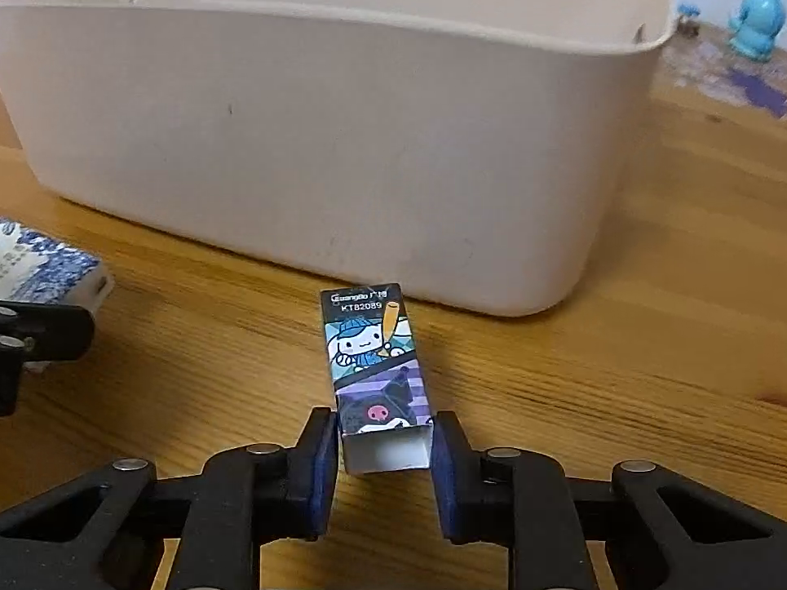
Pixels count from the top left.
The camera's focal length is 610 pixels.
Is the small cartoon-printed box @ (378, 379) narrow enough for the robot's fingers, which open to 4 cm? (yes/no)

yes

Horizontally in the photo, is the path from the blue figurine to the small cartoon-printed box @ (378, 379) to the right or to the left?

left

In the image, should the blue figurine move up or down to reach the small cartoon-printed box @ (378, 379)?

down

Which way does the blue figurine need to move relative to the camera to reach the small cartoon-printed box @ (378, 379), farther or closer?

closer

